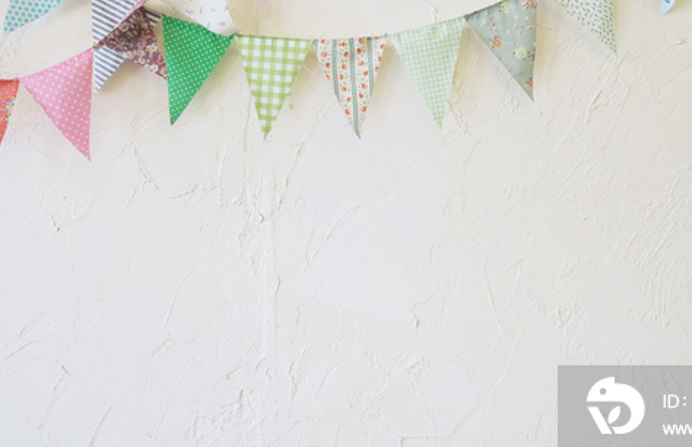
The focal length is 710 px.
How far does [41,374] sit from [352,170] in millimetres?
641

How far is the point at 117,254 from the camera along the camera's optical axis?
48.3 inches

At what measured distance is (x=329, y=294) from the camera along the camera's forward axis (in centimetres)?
124

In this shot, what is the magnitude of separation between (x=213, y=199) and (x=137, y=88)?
23 centimetres

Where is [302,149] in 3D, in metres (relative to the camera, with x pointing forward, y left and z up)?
(1.23, 0.07, 0.13)

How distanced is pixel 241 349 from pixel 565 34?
0.79 metres

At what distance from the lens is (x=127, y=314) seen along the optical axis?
1.23 meters

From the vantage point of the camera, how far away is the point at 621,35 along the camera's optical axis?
49.4 inches

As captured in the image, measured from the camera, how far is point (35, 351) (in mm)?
1221

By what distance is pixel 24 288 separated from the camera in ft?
4.00

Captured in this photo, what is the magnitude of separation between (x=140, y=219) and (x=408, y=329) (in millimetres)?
500

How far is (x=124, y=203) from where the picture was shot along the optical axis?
4.01 ft

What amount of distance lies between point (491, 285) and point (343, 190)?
306 mm

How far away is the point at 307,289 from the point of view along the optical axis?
1243mm

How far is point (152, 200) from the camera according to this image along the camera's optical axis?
1224mm

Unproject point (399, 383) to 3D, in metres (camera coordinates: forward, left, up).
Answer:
(1.25, -0.09, -0.28)

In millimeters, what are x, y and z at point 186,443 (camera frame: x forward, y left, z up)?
(1241, 277, -380)

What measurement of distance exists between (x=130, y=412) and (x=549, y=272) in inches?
30.2
